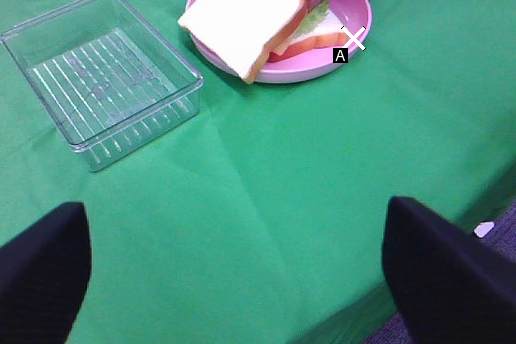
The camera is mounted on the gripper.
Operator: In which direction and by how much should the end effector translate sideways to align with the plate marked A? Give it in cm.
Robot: right by 13.8 cm
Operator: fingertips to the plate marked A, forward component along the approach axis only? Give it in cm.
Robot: 40.3 cm
